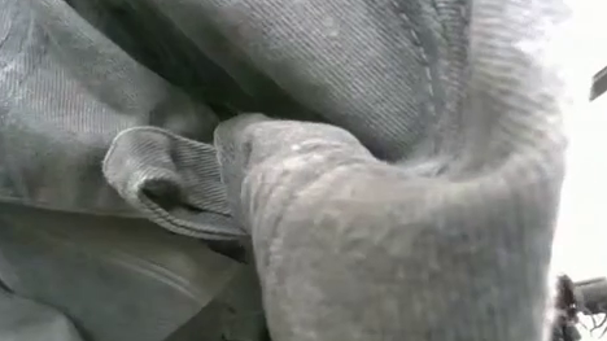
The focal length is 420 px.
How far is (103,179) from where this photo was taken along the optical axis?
121mm

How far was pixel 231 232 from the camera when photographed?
113 millimetres

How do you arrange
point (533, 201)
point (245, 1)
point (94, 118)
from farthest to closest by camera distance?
point (94, 118) → point (245, 1) → point (533, 201)

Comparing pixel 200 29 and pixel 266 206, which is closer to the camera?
pixel 266 206

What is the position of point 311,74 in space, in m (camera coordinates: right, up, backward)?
(0.002, 0.021, -0.093)

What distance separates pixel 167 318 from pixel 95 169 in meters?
0.061

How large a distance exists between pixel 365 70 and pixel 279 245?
4.7 cm

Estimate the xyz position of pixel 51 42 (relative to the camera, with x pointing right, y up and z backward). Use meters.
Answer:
(-0.071, 0.036, -0.117)

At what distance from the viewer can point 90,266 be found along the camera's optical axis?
0.149m

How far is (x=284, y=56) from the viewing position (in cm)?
9.3

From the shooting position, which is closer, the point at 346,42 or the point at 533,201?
the point at 533,201

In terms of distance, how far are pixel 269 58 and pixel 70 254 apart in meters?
0.110

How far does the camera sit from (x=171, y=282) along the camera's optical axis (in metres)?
0.139

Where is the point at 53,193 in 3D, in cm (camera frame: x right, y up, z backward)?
(-7.6, -0.7, -12.3)

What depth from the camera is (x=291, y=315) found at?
0.195ft

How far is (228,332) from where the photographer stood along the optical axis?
0.062m

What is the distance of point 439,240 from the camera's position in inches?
2.10

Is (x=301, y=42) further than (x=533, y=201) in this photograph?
Yes

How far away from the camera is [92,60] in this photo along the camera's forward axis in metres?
0.117

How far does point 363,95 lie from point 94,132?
7.7 centimetres

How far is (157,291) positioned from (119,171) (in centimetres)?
5.2

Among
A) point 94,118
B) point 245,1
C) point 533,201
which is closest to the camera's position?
point 533,201
